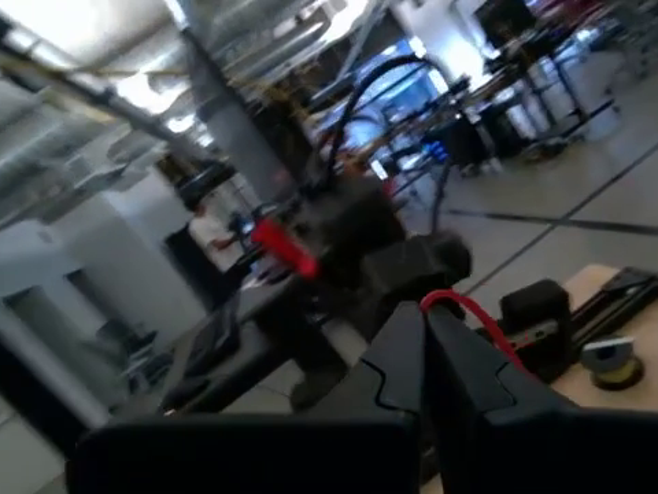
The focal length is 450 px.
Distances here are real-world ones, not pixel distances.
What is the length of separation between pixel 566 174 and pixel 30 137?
4.474 meters

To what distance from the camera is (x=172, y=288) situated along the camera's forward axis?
526.4cm

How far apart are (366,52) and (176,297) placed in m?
3.542

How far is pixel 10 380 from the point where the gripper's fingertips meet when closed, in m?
0.582

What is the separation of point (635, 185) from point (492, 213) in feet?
4.149

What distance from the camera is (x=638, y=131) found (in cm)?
308.4

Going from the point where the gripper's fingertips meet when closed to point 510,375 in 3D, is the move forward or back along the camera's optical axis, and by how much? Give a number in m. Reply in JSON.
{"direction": "back", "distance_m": 0.041}

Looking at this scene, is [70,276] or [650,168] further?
[70,276]

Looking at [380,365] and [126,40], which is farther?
[126,40]

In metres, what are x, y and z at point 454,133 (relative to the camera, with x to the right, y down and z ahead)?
(1.380, -1.239, 4.765)

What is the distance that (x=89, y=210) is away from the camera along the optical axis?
202.79 inches

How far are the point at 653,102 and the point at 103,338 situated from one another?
5715 mm

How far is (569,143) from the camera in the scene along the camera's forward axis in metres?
3.846

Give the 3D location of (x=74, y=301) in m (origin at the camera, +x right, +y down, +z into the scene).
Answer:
(-2.704, 0.581, 5.059)

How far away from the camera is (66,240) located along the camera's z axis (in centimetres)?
512.9

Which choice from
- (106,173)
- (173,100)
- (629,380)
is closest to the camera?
(629,380)

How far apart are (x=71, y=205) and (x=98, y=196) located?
270 millimetres

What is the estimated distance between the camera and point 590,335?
0.605m

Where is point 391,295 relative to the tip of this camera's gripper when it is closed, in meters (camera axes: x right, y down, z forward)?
(0.015, 0.010, 0.154)

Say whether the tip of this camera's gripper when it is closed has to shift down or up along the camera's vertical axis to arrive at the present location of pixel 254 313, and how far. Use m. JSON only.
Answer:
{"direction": "down", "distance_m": 0.121}

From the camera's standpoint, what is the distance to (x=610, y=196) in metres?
2.534

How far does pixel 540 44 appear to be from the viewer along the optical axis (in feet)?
12.310

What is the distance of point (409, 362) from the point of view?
0.073 meters

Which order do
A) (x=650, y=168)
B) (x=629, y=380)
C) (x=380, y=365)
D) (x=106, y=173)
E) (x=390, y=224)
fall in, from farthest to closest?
1. (x=106, y=173)
2. (x=650, y=168)
3. (x=629, y=380)
4. (x=390, y=224)
5. (x=380, y=365)

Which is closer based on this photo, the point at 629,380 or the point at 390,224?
the point at 390,224

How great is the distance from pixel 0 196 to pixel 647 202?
5.258 meters

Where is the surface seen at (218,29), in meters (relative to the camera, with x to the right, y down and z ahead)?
(-1.012, -2.021, 4.260)
